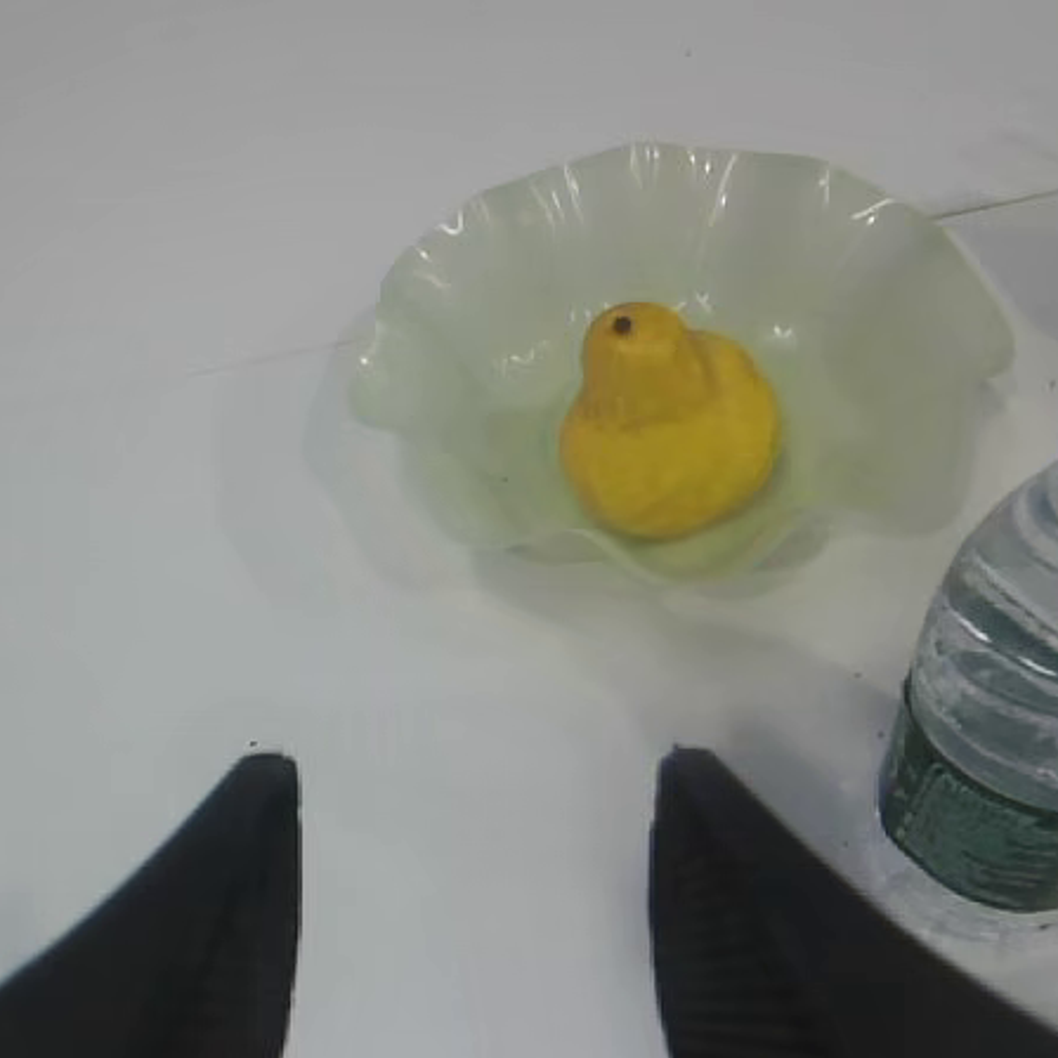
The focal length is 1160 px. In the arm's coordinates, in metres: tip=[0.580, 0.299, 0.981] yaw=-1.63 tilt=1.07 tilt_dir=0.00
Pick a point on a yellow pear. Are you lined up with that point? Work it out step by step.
Yellow pear: pixel (664, 426)
Going straight down, the gripper lands: below the image
Error right in the image ≈ 0.048 m
Error up in the image ≈ 0.212 m
Image right, in the arm's axes = (cos(yaw), sin(yaw)) = (cos(-1.63), sin(-1.63)) = (-0.059, -0.998)
Image up, in the arm's axes = (-sin(yaw), cos(yaw)) = (0.998, -0.059)
Move = error right · image right + error up · image up = 0.048 · (-0.059, -0.998) + 0.212 · (0.998, -0.059) = (0.209, -0.060) m
Goal = tip + move = (0.580, 0.299) + (0.209, -0.060) = (0.789, 0.239) m
Distance to move = √(0.209² + (-0.060)²) = 0.217 m
Lined up (within 0.02 m)? 0.217 ≥ 0.02, so no
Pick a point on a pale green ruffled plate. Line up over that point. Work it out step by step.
Pale green ruffled plate: pixel (475, 263)
Going straight down, the gripper lands: below the image
Error right in the image ≈ -0.014 m
Error up in the image ≈ 0.323 m
Image right, in the arm's axes = (cos(yaw), sin(yaw)) = (cos(-1.63), sin(-1.63)) = (-0.059, -0.998)
Image up, in the arm's axes = (-sin(yaw), cos(yaw)) = (0.998, -0.059)
Move = error right · image right + error up · image up = -0.014 · (-0.059, -0.998) + 0.323 · (0.998, -0.059) = (0.323, -0.005) m
Goal = tip + move = (0.580, 0.299) + (0.323, -0.005) = (0.903, 0.294) m
Distance to move = √(0.323² + (-0.005)²) = 0.323 m
Already lined up (within 0.02 m)? 0.323 ≥ 0.02, so no
